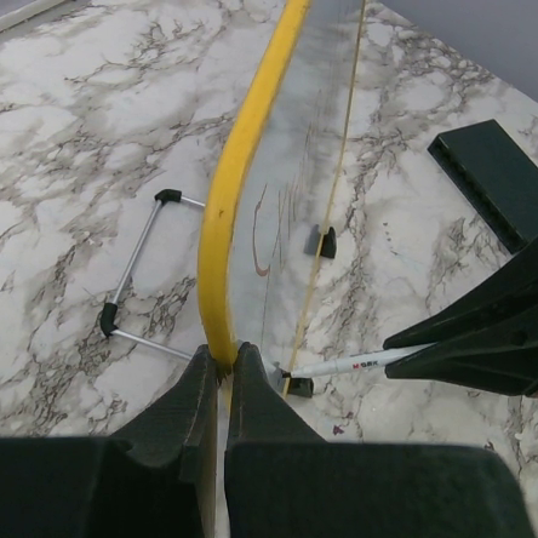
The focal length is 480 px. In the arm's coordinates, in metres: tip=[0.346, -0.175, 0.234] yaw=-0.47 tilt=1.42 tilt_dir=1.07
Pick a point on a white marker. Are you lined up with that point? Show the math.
White marker: at (381, 358)
Where the gripper would land, going straight down: (181, 479)
Gap right in the picture ≈ 0.110 m
Gap up in the picture ≈ 0.055 m
Picture right, in the arm's axes = (cos(yaw), sin(yaw)) = (cos(-0.47), sin(-0.47)) = (0.892, -0.453)
Picture up, in the arm's axes = (-sin(yaw), cos(yaw)) = (0.453, 0.892)
Move = gap right × picture right + gap up × picture up = 0.110 × (0.892, -0.453) + 0.055 × (0.453, 0.892) = (0.123, -0.001) m
New position = tip + move = (0.346, -0.175) + (0.123, -0.001) = (0.469, -0.176) m
Length of the move = √(0.123² + (-0.001)²) = 0.123 m
Lined up (within 0.02 m)? 0.123 ≥ 0.02, so no
